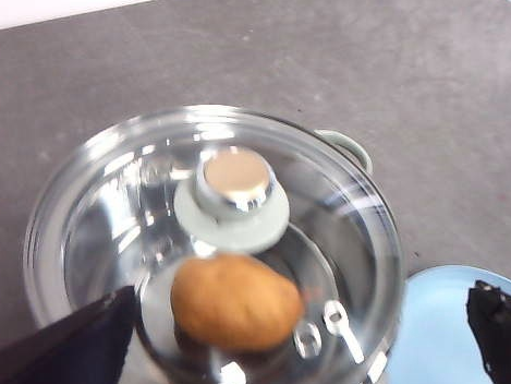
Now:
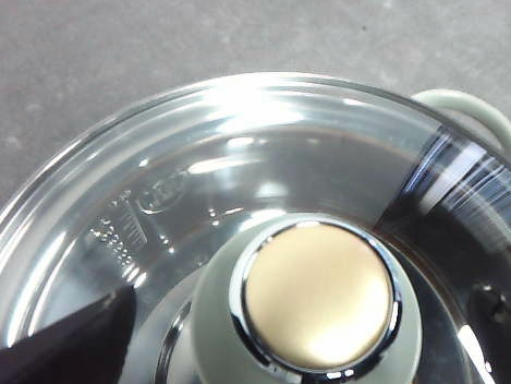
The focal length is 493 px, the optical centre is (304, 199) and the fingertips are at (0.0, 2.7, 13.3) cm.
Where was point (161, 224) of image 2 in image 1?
[148, 200]
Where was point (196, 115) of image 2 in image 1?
[181, 126]
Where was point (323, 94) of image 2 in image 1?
[257, 122]
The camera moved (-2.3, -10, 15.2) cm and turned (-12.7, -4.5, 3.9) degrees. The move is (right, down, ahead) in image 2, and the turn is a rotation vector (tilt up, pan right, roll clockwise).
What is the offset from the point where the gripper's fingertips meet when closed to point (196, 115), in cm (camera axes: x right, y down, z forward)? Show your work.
Match in image 1: (181, 126)
Lens distortion: small
Without the rotation = (181, 126) rotated by (12.7, 4.5, -3.9) degrees = (207, 19)
Shift in y = 19 - 115 = -96 px
Pixels from centre = 19 - 199 = -180 px
Depth = (focal length * move down - pixels from centre * move ahead) / shift = (493 * (-10) - (-180) * 15.2) / (-96) = (-4930 - (-2736)) / (-96) = -2194 / (-96) = 22.9 cm
Right of the camera = (x - centre x) * depth / focal length = (196 - 304) * 22.9 / 493 = -5.0 cm
Down from the camera = (y - centre y) * depth / focal length = (115 - 199) * 22.9 / 493 = -3.9 cm
From the fingertips = (right, down, depth) - fingertips = (-5.0, -3.9, 22.9) - (0.0, 2.7, 13.3) = (-5.0, -6.6, 9.6) cm
Between the fingers? no
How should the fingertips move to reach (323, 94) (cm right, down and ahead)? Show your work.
Match in image 1: (257, 122)
Lens distortion: small
Without the rotation = (257, 122) rotated by (12.7, 4.5, -3.9) degrees = (285, 7)
Shift in y = 7 - 94 = -87 px
Pixels from centre = 7 - 199 = -192 px
Depth = (focal length * move down - pixels from centre * move ahead) / shift = (493 * (-10) - (-192) * 15.2) / (-87) = (-4930 - (-2918.4)) / (-87) = -2011.6 / (-87) = 23.1 cm
Right of the camera = (x - centre x) * depth / focal length = (323 - 304) * 23.1 / 493 = 0.9 cm
Down from the camera = (y - centre y) * depth / focal length = (94 - 199) * 23.1 / 493 = -4.9 cm
From the fingertips = (right, down, depth) - fingertips = (0.9, -4.9, 23.1) - (0.0, 2.7, 13.3) = (0.9, -7.6, 9.8) cm
Between the fingers? no
